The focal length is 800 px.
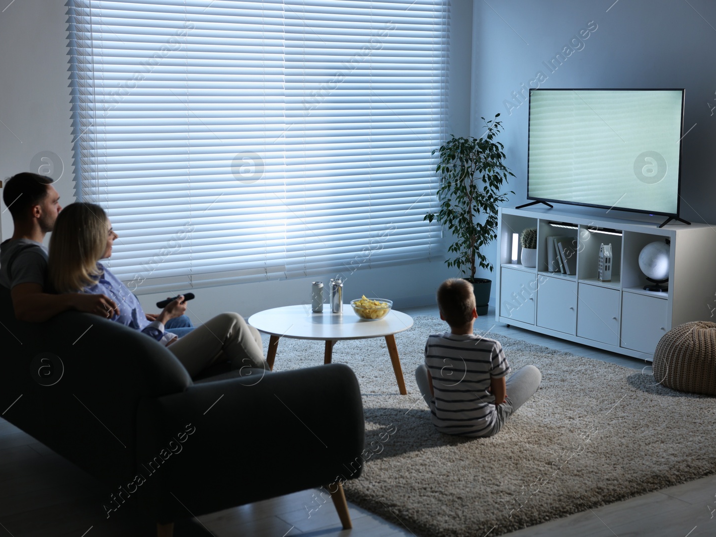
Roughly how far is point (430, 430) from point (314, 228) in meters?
2.57

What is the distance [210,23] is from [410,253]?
2251 mm

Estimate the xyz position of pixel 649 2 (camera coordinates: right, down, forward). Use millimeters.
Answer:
(1751, -1594, 4802)

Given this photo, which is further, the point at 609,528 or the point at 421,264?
the point at 421,264

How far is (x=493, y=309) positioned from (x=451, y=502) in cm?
356

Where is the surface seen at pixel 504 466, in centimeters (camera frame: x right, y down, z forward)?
(55, 75, 301)

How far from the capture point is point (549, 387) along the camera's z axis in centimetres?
411

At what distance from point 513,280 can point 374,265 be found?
1091mm

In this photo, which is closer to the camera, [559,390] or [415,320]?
[559,390]

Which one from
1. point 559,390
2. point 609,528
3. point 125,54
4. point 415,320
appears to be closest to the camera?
point 609,528

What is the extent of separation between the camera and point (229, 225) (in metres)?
5.33

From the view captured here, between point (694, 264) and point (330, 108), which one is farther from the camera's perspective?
point (330, 108)

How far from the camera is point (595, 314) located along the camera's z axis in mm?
4845

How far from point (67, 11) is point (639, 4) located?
3.40 m

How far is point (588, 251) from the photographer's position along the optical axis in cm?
494

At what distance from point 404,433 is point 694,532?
121cm

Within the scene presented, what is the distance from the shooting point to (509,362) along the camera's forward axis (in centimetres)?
453

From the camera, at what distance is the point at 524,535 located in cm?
252

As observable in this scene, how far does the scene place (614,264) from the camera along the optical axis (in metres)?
5.07

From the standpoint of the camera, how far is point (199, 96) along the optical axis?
16.8ft

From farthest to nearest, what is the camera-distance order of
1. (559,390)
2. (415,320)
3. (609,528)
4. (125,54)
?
(415,320) > (125,54) > (559,390) > (609,528)

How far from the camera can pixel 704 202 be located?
15.1 feet

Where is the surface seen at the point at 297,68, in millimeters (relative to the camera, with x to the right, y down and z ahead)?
(-417, -1371, 5453)
